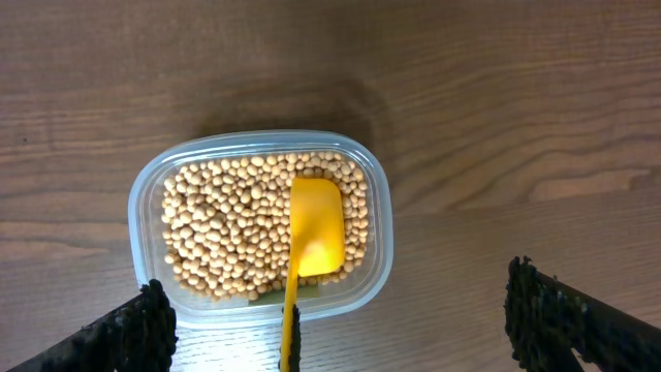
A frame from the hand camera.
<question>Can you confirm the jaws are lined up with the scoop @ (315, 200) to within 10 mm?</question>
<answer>no</answer>
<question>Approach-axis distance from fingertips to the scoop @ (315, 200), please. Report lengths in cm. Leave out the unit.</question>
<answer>11.7</answer>
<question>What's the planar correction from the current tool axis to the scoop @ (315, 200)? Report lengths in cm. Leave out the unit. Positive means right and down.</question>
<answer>(-0.8, 2.7)</answer>
